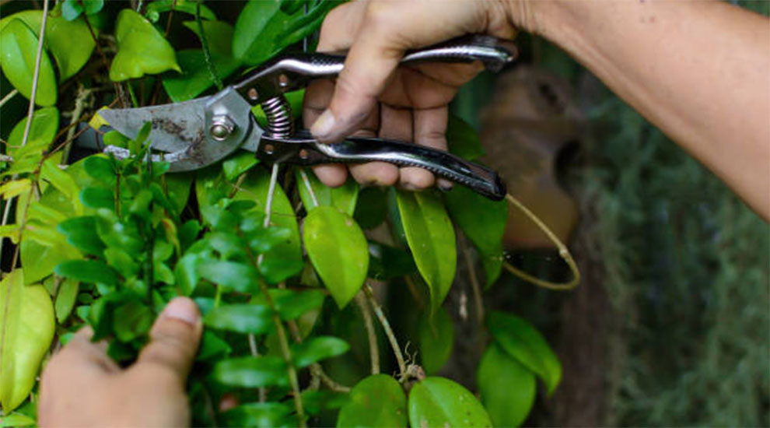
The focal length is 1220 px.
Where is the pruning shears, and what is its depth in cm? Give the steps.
Location: (279, 135)
Opposite edges: (111, 126), (512, 57)
Size in pixels = sqrt((512 - 111)^2 + (126 - 57)^2) = 407 px
True size: about 19.5 cm
Distance = focal length * true size / size in pixels = 1220 * 19.5 / 407 = 58.5 cm
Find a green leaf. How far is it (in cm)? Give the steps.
Location: (430, 240)
Opposite edges: (416, 194), (442, 301)
Size in pixels = sqrt((442 - 416)^2 + (301 - 194)^2) = 110 px
True size: about 5.5 cm
Distance = focal length * true size / size in pixels = 1220 * 5.5 / 110 = 61.0 cm
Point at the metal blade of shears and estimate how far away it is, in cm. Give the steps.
Location: (190, 129)
Opposite edges: (114, 129), (259, 128)
Size in pixels = sqrt((259 - 114)^2 + (129 - 128)^2) = 145 px
True size: about 6.9 cm
Distance = focal length * true size / size in pixels = 1220 * 6.9 / 145 = 58.1 cm
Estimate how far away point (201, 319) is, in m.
0.498
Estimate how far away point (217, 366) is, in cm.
48.6
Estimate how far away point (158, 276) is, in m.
0.518
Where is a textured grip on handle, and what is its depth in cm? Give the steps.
Location: (335, 63)
Opposite edges: (235, 86), (512, 44)
Size in pixels = sqrt((512 - 235)^2 + (86 - 44)^2) = 280 px
True size: about 13.2 cm
Distance = focal length * true size / size in pixels = 1220 * 13.2 / 280 = 57.5 cm
